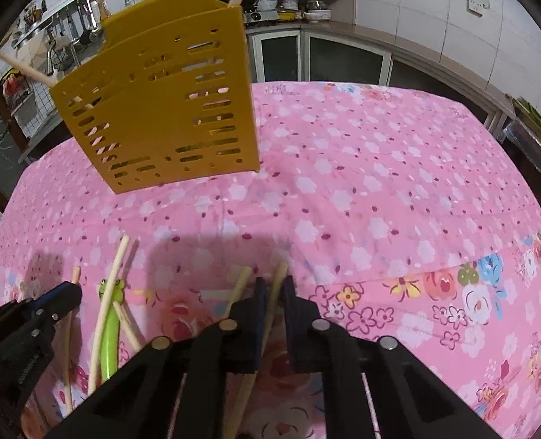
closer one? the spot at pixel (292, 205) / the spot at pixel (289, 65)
the spot at pixel (292, 205)

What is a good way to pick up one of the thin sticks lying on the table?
Grip it gently around the middle and lift it straight up so it doesn't roll or snap.

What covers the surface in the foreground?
A pink patterned tablecloth.

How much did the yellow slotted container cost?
Can't tell from the photo.

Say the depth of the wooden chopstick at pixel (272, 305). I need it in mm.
around 116 mm

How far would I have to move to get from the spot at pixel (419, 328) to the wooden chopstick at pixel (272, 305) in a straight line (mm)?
around 94 mm

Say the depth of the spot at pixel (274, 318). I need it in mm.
around 115 mm

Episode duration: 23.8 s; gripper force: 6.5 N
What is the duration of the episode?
The episode duration is 23.8 s.

